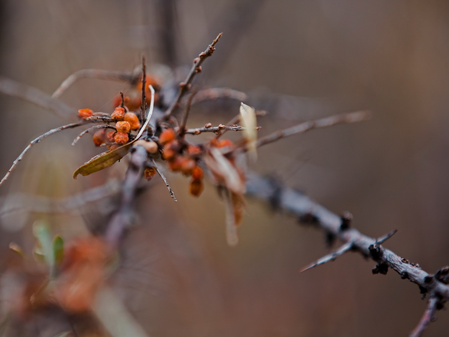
<question>Measure how far the thin branch fork at [191, 76] and the thorn at [330, 256] are from each other. Reply in plain English.</question>
<answer>As the crow flies, the thin branch fork at [191, 76] to the thorn at [330, 256] is 3.4 inches.</answer>
<question>How far back from the lens is the thorn at [330, 256]? Reply in plain English.</question>
<answer>The distance between the lens and the thorn at [330, 256] is 5.7 inches.</answer>
<question>So how far away from us is the thin branch fork at [191, 76] in this picture? Reply in plain English.</question>
<answer>The estimated depth of the thin branch fork at [191, 76] from the camera is 5.5 inches.</answer>
